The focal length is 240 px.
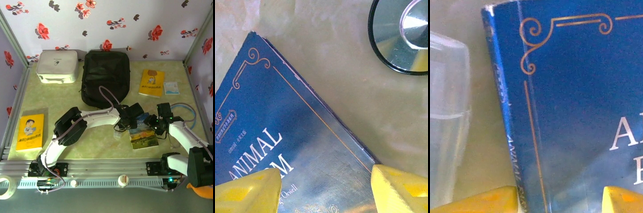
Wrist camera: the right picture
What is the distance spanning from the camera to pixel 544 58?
75 mm

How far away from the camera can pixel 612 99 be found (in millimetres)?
84

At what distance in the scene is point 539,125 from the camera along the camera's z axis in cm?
8.0

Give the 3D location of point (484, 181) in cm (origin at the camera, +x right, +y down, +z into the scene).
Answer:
(-2.1, 3.1, 9.9)

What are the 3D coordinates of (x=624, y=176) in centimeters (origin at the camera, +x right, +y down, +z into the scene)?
(3.6, 2.9, 9.4)

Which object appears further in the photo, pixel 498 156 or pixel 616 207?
pixel 498 156

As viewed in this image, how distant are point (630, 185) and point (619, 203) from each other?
0.087 ft

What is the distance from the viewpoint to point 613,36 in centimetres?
7.8

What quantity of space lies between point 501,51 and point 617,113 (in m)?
0.047

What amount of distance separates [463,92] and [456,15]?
0.086 feet

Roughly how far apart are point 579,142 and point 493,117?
0.034 m

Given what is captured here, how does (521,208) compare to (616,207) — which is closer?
(616,207)

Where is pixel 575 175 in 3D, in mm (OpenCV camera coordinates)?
(15, 26, 88)

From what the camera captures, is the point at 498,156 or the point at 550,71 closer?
the point at 550,71

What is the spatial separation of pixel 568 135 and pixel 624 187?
37 mm

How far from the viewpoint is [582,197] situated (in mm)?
92

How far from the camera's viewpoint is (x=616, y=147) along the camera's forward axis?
0.295ft

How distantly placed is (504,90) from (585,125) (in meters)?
0.032

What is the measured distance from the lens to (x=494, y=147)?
0.316 ft

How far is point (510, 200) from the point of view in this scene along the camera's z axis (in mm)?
82

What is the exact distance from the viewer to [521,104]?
0.076 metres
